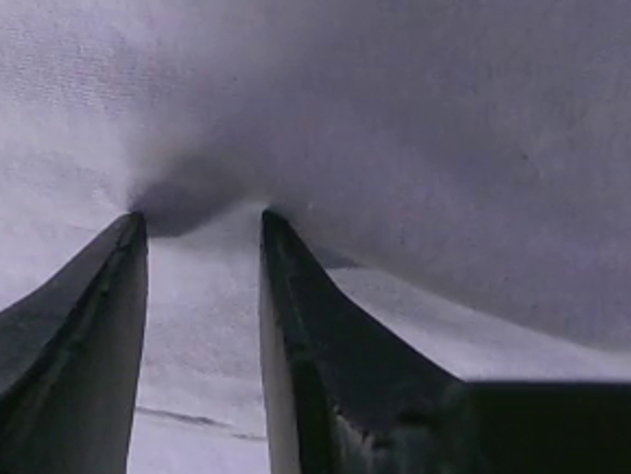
The spot at pixel (136,90) is how far from the camera (meters)? Number only. 0.128
please estimate depth for the spot at pixel (116,291)
Give it in meters. Number only. 0.115
How much distance separates the camera from the spot at pixel (162,92) (meters)? Number only. 0.128
please estimate depth for the spot at pixel (236,149)
Give it in meters. Number only. 0.135
